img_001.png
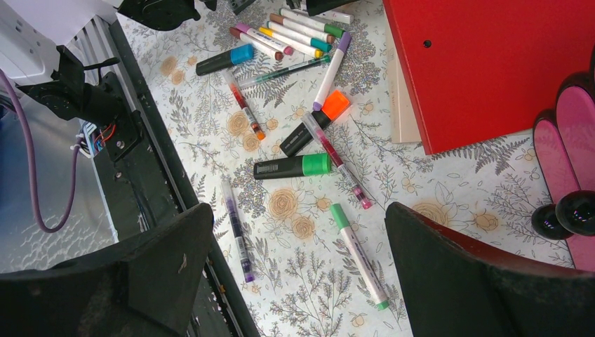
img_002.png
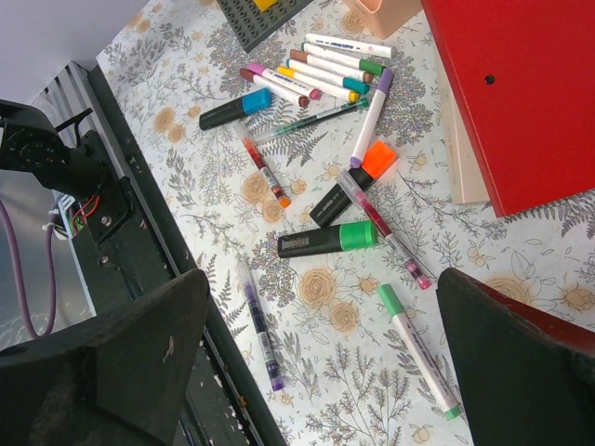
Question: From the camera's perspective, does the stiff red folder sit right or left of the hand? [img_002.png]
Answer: right

